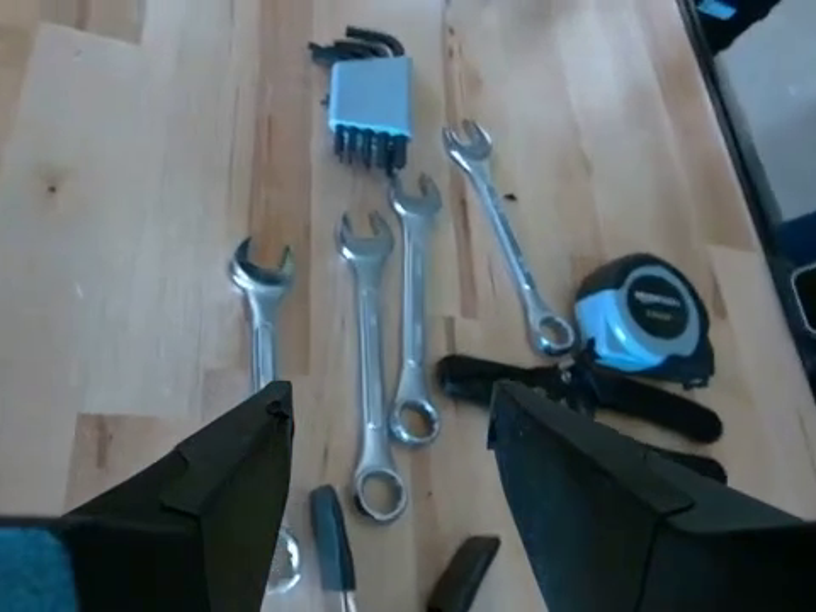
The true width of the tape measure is 7cm.
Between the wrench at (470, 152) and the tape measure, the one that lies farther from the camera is the wrench.
